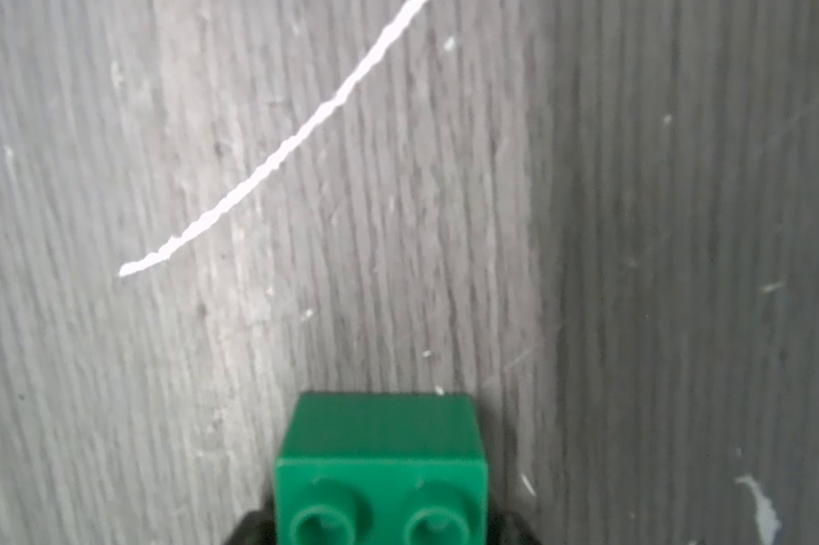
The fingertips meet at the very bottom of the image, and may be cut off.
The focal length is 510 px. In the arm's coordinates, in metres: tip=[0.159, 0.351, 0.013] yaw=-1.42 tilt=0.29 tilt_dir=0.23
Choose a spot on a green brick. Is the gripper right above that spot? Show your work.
Green brick: at (381, 457)
Where the gripper would land: (395, 535)
Gap right in the image: about -0.001 m
Gap up in the image: about 0.025 m
Image right, in the arm's axes = (cos(yaw), sin(yaw)) = (cos(-1.42), sin(-1.42)) = (0.150, -0.989)
Image up, in the arm's axes = (-sin(yaw), cos(yaw)) = (0.989, 0.150)
Move = gap right * image right + gap up * image up = -0.001 * (0.150, -0.989) + 0.025 * (0.989, 0.150) = (0.025, 0.005) m
Target = tip + move = (0.159, 0.351) + (0.025, 0.005) = (0.184, 0.356) m
Length of the move = sqrt(0.025^2 + 0.005^2) = 0.025 m
Lined up (within 0.02 m)? 0.025 >= 0.02, so no
